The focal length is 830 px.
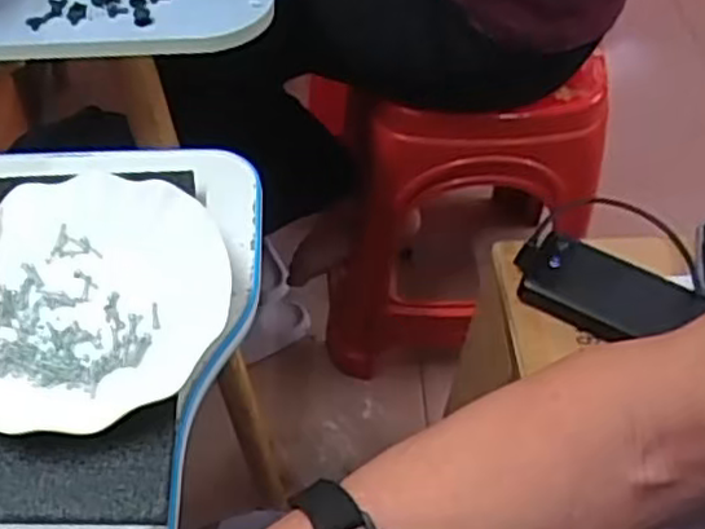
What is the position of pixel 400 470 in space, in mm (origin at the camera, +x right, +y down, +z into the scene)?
(20, 95, 390)

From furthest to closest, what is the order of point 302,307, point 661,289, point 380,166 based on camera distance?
point 302,307 → point 380,166 → point 661,289

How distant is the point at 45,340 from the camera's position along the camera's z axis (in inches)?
18.53

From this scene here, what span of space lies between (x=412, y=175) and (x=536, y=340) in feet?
0.91

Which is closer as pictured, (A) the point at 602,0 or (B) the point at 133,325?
(B) the point at 133,325

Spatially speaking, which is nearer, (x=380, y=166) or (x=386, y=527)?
(x=386, y=527)

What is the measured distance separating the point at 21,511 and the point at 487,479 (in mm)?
235

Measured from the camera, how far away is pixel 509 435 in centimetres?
39.1

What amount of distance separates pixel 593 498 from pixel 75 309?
0.983 feet

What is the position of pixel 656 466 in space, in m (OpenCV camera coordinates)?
(0.129, 0.088, 0.387)

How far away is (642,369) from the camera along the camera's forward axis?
15.16 inches

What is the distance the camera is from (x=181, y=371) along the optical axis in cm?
45.4

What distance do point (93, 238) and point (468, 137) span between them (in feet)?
1.72

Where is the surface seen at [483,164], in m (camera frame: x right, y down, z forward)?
(0.139, -0.110, 0.962)

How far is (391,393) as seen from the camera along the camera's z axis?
4.033ft

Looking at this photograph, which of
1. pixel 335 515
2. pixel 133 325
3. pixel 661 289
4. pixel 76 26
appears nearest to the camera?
pixel 335 515

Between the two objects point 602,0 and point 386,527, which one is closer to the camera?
point 386,527

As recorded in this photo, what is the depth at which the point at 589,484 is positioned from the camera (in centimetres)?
38.8

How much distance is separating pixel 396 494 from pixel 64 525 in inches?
6.95

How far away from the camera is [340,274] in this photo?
47.89 inches

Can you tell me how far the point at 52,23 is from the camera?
59.3 centimetres

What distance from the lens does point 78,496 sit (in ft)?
1.38

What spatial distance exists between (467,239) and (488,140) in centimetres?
49.5
